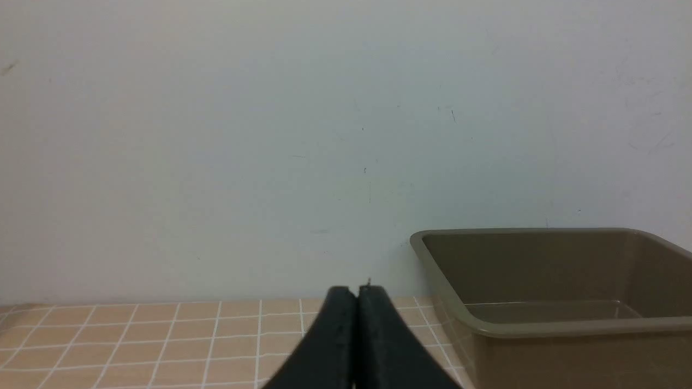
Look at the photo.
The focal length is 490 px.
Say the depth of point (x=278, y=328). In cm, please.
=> 53.9 cm
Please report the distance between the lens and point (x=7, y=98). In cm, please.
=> 50.5 cm
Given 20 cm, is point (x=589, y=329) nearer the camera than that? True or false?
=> False
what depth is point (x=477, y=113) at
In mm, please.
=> 558 mm
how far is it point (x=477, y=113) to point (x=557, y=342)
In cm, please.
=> 26.4 cm
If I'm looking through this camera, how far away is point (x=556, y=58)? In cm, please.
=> 54.7 cm
